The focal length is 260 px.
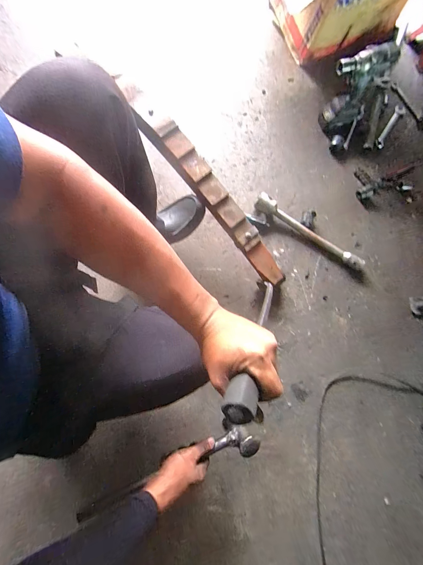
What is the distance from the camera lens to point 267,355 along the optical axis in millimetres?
298

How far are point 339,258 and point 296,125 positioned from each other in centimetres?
55.4

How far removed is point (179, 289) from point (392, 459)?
830 millimetres

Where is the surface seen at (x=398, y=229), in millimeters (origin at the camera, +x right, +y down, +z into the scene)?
(656, -187, 901)

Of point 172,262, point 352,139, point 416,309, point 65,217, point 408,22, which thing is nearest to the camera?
point 65,217

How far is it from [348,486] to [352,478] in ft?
0.075

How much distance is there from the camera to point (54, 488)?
2.376 feet

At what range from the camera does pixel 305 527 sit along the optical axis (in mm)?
669

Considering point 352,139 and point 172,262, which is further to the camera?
point 352,139

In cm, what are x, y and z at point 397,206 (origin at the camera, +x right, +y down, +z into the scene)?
(66.4, -27.3, 91.6)

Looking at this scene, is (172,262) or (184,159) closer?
(172,262)

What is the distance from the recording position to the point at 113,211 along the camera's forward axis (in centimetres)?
27.2

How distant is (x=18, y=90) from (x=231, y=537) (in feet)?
3.322

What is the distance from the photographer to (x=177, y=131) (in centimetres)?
68.9

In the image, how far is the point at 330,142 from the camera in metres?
0.938

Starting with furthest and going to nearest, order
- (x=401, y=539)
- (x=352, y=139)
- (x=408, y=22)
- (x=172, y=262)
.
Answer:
(x=408, y=22), (x=352, y=139), (x=401, y=539), (x=172, y=262)

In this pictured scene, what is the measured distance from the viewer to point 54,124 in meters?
0.329

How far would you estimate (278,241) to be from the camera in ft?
2.826

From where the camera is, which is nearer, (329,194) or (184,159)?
(184,159)

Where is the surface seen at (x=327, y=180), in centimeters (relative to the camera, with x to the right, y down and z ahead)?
(41.3, -36.3, 91.1)

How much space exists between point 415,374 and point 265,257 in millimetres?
575

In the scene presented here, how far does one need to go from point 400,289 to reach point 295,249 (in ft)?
1.185

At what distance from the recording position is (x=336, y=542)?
655 mm
